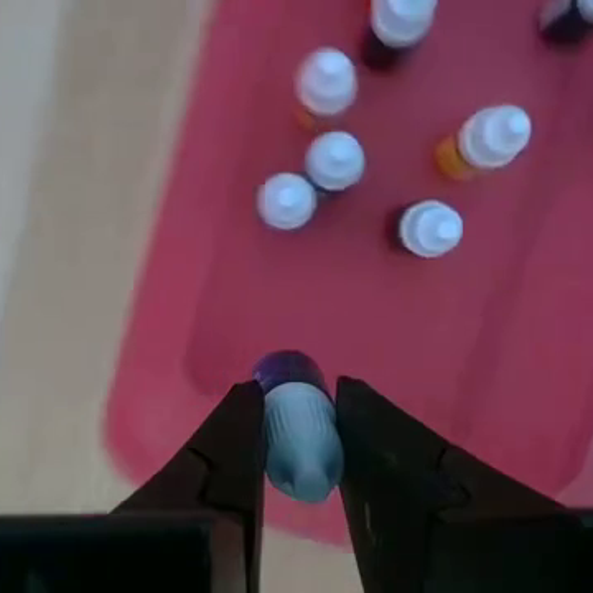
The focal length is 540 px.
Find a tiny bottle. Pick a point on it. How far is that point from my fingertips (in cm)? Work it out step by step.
Where the fingertips would meet: pixel (292, 395), depth ≈ 11.0 cm
Tiny bottle: pixel (325, 81), depth ≈ 15.9 cm
Forward = object depth - fingertip depth = 15.9 - 11.0 = 4.9 cm
Right of the fingertips ≈ 1.4 cm
Down from the fingertips ≈ -8.5 cm
Distance = √(forward² + right² + down²) = √(4.9² + 1.4² + (-8.5)²) = 9.9 cm
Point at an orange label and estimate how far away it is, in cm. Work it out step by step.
Location: (453, 165)
Opposite edges: (442, 143), (463, 178)
Apparent span = √((463 - 442)² + (178 - 143)²) = 41 px
Actual span ≈ 1.5 cm
Depth = focal length × actual span / apparent span = 540 × 1.5 / 41 = 19.8 cm
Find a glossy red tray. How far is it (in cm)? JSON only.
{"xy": [499, 335], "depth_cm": 20.6}
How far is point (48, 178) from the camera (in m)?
0.212
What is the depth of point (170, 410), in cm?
21.7
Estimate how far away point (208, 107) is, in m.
0.205
